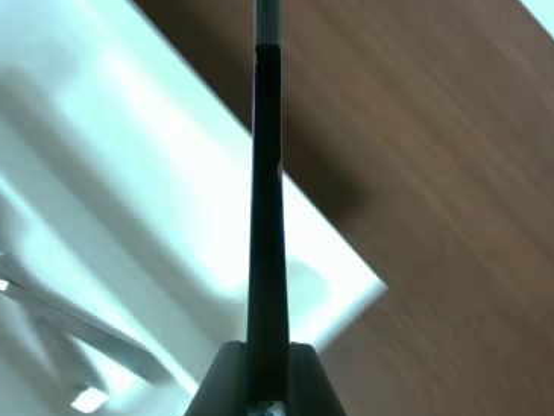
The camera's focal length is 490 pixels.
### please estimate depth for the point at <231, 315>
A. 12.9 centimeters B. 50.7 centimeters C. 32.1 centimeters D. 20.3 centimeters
C. 32.1 centimeters

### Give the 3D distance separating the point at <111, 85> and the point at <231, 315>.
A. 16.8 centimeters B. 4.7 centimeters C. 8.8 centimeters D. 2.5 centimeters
A. 16.8 centimeters

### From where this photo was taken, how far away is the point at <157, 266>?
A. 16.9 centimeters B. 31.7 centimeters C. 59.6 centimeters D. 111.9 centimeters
B. 31.7 centimeters

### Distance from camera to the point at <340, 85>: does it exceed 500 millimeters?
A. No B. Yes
A. No

